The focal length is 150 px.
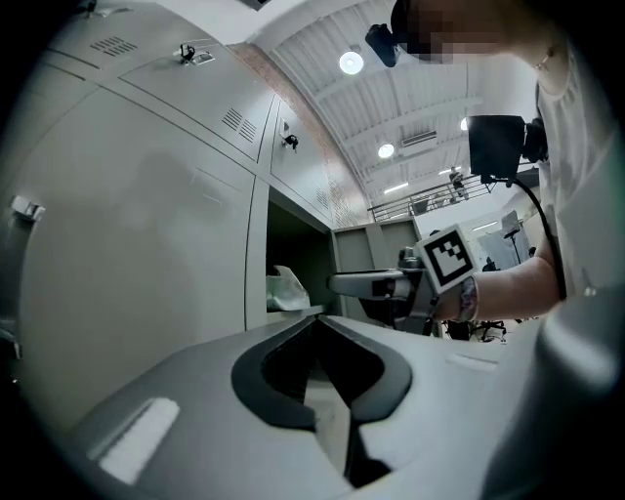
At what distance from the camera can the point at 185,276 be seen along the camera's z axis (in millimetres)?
103

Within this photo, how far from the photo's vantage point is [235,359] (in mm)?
52

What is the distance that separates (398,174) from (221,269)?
664.7 centimetres

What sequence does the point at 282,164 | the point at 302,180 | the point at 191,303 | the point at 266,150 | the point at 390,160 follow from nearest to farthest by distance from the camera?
the point at 191,303 → the point at 266,150 → the point at 282,164 → the point at 302,180 → the point at 390,160

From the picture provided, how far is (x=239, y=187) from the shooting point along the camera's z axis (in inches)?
7.07

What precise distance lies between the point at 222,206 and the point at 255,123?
0.742 ft

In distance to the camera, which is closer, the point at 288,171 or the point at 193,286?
the point at 193,286

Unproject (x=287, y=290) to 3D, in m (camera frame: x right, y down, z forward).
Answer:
(-0.049, 0.080, 0.272)

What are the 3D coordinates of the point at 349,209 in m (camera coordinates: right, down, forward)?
(0.644, -0.705, 2.557)

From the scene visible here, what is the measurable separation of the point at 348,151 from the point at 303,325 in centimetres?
539.8

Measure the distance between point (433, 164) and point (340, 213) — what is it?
5594 mm

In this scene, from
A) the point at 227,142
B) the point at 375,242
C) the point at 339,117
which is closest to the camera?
the point at 227,142

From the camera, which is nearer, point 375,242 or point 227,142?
point 227,142

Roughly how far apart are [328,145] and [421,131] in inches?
145.50

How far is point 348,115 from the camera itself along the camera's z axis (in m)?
3.240

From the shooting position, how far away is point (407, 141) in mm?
3751

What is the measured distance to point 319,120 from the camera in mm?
2832

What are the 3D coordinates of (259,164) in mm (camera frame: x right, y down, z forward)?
(-93, -145, 225)

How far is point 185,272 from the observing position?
104 millimetres

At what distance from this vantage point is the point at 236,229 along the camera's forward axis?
0.537 feet

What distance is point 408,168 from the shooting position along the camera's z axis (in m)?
4.670

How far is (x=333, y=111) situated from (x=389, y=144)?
79.81 inches

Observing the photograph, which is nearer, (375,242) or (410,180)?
(375,242)
